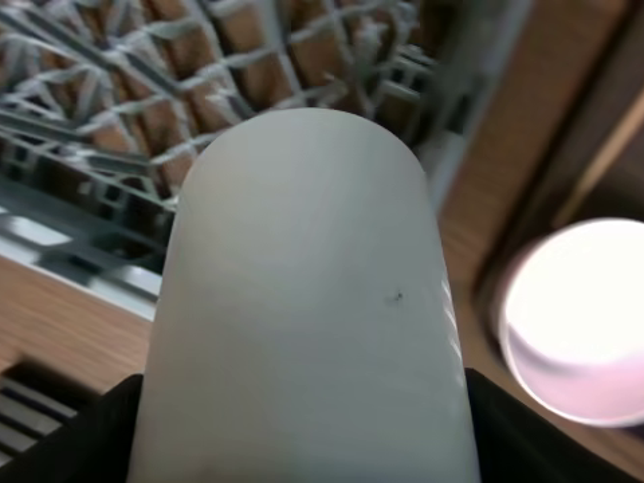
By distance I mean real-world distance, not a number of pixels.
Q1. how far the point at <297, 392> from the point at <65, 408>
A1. 30.1 centimetres

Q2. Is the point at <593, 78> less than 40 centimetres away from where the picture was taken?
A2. yes

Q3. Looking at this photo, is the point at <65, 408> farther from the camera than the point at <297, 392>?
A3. yes

